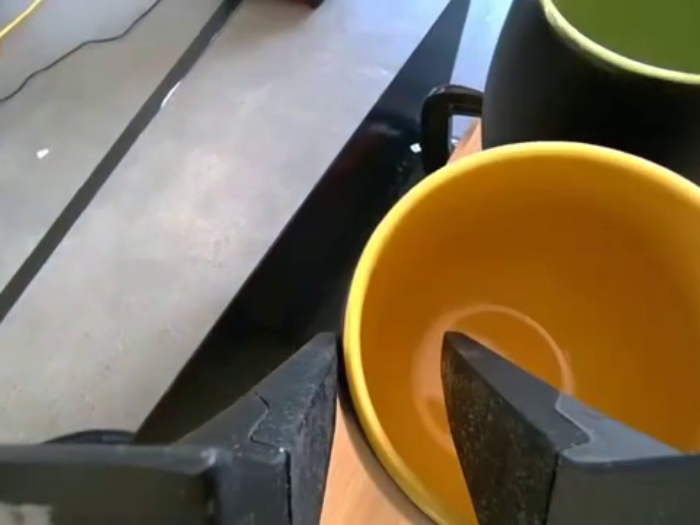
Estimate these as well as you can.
Is the black mug leftward or rightward of the gripper?
Answer: Looks like right.
How far up or down in the gripper frame must the TCP shift to be aligned with the black mug?
Answer: Around 2.3 inches up, I think.
